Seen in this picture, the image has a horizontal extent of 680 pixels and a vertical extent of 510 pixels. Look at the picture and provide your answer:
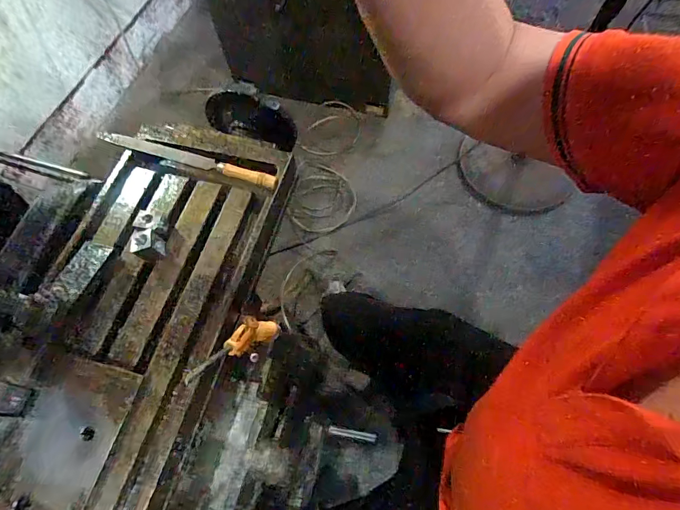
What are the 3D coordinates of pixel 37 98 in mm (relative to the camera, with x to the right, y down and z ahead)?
(-1154, -596, 1494)

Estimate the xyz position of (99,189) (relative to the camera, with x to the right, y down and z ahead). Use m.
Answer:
(-0.329, -0.089, 0.535)

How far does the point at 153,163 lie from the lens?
57.1 cm

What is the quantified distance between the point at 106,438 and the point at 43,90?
1.66 meters

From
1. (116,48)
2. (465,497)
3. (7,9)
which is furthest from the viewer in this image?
(116,48)

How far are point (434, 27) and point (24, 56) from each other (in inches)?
69.62

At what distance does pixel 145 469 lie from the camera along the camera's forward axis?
0.39 m

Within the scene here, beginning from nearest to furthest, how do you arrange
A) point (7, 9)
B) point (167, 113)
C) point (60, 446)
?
point (60, 446) → point (7, 9) → point (167, 113)

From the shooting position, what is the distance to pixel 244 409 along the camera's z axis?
0.57 meters

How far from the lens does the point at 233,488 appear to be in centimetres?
52.9

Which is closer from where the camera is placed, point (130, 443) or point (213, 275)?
point (130, 443)

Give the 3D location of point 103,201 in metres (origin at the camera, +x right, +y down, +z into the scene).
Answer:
(-0.319, -0.072, 0.529)

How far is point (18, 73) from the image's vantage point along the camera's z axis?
4.615ft

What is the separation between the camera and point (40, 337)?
418 mm

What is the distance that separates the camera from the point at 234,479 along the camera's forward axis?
53.5 centimetres

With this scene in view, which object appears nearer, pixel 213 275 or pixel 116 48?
pixel 213 275

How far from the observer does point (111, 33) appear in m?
1.71

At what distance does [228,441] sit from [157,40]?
81.41 inches

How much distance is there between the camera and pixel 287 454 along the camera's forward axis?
0.56m

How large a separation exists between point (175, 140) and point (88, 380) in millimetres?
341

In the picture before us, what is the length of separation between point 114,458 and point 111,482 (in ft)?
0.07

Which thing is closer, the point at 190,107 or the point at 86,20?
the point at 86,20

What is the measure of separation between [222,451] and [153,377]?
0.602 ft
